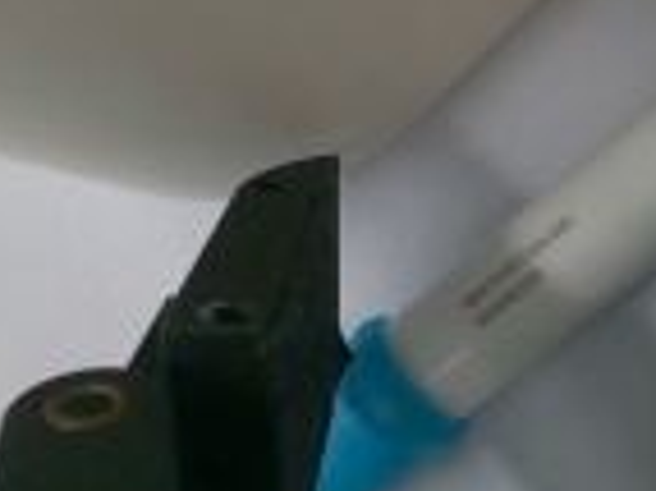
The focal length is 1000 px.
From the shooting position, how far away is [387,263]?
130 mm

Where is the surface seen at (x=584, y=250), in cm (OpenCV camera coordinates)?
(2.9, 0.0, 10.9)

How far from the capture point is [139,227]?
147mm

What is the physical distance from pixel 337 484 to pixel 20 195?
0.07 metres

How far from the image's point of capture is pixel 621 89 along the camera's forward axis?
0.12 m

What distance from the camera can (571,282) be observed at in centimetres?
10.9

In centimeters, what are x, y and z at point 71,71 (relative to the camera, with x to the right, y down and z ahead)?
(-2.0, -1.4, 7.9)

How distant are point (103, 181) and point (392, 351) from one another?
56 mm

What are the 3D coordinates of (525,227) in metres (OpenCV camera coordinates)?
(0.023, -0.002, 0.114)

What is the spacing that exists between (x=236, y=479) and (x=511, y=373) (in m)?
0.05

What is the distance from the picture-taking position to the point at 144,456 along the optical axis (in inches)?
2.51

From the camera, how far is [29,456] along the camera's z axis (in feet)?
0.21

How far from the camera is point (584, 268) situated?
10.9 centimetres

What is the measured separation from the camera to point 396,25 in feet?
0.32

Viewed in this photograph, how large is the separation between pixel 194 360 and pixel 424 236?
0.06 metres

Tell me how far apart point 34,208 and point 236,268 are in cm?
8.4

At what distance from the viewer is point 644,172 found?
108 mm
